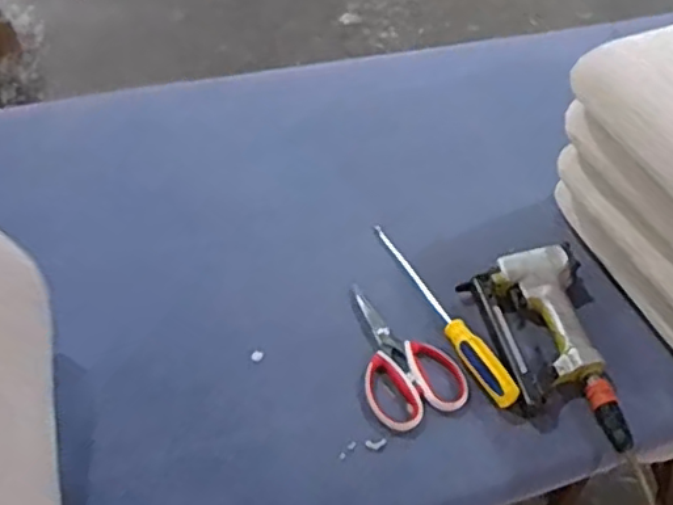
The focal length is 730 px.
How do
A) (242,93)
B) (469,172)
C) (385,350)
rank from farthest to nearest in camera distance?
(242,93)
(469,172)
(385,350)

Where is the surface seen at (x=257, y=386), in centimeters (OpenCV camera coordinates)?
(-7.6, 13.6, 75.8)

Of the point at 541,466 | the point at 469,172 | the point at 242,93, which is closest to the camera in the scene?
the point at 541,466

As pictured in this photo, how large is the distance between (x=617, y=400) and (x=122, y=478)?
485 mm

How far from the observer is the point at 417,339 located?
2.570 feet

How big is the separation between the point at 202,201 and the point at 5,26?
1.922 meters

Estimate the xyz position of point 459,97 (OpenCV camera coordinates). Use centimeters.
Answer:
(19.0, -23.5, 111.6)

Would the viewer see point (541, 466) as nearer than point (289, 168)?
Yes

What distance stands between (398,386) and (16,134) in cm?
64.1

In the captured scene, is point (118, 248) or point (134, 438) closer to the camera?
point (134, 438)

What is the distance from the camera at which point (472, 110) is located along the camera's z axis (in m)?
1.093

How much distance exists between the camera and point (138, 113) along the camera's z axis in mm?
1095

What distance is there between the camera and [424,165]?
3.366 feet

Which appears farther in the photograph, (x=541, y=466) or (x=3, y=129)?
(x=3, y=129)

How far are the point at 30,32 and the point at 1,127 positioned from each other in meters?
1.796

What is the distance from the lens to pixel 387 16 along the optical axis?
2.799 metres

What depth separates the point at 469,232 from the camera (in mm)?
925

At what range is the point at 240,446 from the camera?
712 millimetres

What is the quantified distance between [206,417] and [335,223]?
315 mm

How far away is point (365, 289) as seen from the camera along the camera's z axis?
850 mm

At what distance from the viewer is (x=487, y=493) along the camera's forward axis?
2.225 feet

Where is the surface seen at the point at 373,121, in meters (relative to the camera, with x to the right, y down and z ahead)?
(0.057, -0.191, 1.089)

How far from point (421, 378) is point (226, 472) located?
20.9 cm
